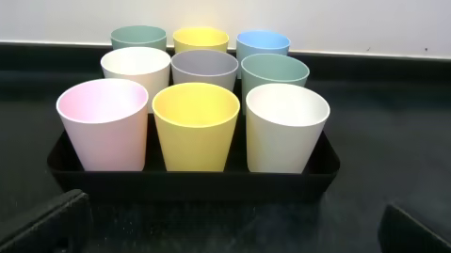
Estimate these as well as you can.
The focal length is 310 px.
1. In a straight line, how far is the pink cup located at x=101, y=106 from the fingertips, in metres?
About 0.230 metres from the pink cup located at x=101, y=106.
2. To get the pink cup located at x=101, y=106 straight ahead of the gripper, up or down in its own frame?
In the gripper frame, the vertical direction toward the pink cup located at x=101, y=106 is down.
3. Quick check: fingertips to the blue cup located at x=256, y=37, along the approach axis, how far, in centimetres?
38.5 centimetres.
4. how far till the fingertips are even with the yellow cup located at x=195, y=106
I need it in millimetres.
Approximately 198 millimetres.
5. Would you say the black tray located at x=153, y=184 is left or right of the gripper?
My answer: left.
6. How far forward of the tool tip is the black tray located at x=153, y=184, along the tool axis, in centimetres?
13.8 centimetres forward.
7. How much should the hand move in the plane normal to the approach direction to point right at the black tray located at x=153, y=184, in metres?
Aligning the claw with the black tray located at x=153, y=184 in the gripper's own frame takes 0.066 metres left and 0.094 metres down.
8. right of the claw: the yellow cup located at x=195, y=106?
no
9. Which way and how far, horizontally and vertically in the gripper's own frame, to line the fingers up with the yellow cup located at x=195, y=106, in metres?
To center the yellow cup located at x=195, y=106 on the tool axis, the gripper moves 0.036 metres left and 0.045 metres down.
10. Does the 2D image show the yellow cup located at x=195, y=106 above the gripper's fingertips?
Yes.
